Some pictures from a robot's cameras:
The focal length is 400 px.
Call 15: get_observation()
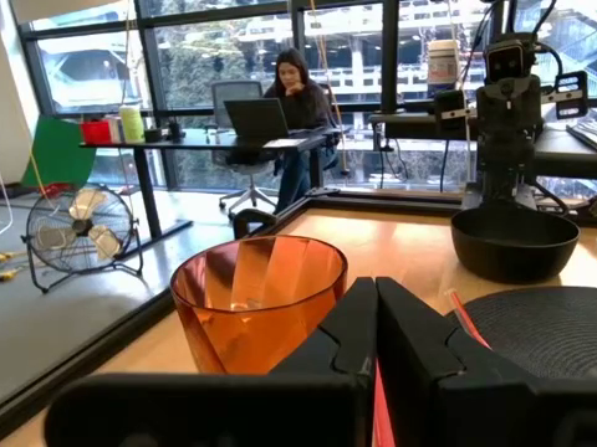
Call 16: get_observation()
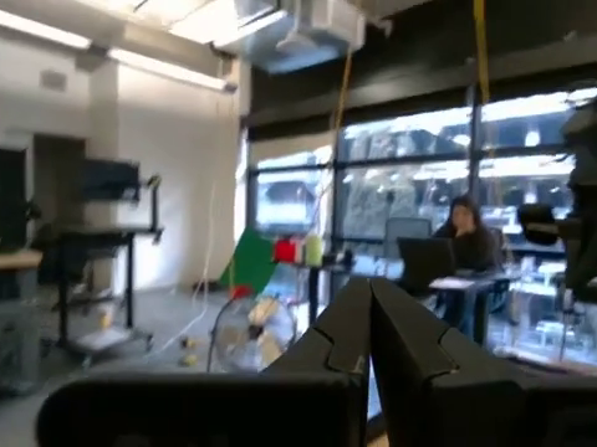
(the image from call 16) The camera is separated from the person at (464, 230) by 8.7 feet.
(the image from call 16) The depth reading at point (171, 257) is 15.4 feet.
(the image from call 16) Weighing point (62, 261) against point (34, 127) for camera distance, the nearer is point (62, 261).
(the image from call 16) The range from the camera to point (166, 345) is 10.4 feet.
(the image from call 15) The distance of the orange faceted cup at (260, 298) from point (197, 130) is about 9.1 feet.
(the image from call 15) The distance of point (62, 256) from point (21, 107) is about 8.7 feet.
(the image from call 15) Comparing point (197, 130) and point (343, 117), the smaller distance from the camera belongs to point (197, 130).
